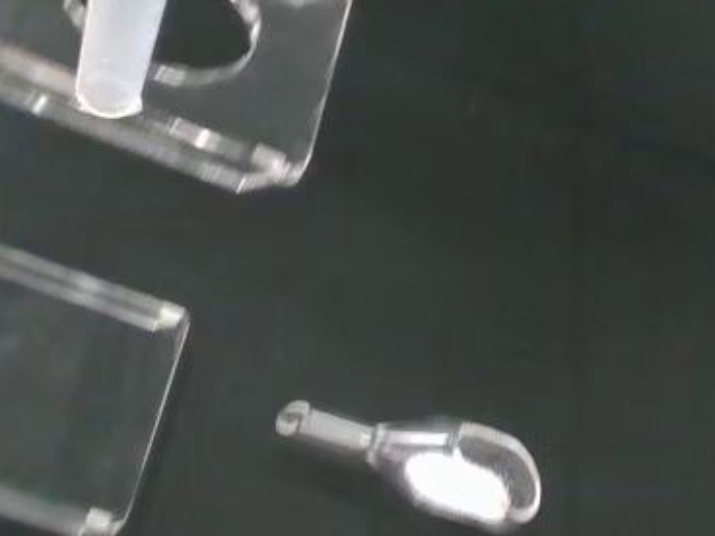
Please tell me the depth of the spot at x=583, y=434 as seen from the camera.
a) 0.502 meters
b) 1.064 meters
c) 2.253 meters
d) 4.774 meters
a
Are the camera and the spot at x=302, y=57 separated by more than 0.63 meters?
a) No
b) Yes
a
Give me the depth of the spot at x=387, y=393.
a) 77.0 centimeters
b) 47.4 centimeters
b
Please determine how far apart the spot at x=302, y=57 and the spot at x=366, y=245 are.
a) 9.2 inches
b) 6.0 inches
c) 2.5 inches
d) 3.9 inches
a
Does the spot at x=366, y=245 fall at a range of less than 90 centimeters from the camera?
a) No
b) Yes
b
